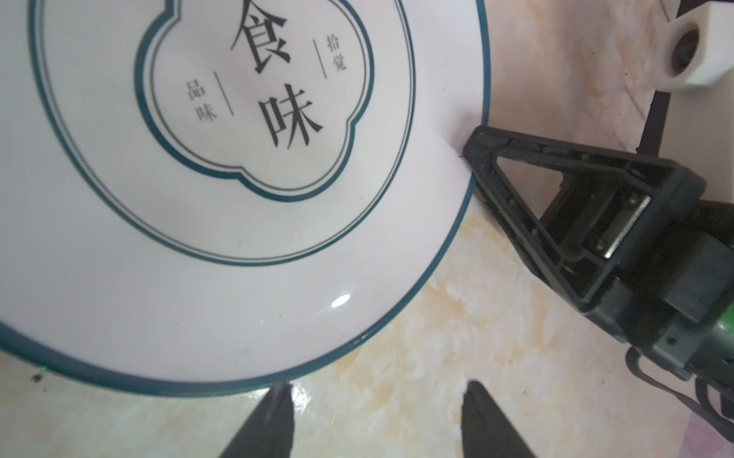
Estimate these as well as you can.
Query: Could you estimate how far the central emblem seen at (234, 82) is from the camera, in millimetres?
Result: About 121 millimetres.
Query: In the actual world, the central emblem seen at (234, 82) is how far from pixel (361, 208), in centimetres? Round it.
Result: About 7 centimetres.
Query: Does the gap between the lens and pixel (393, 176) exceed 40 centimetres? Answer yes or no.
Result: No.
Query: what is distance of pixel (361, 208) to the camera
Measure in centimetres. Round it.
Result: About 16 centimetres.
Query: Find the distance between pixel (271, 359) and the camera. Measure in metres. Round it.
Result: About 0.13 metres.
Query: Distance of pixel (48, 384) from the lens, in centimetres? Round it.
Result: About 12 centimetres.
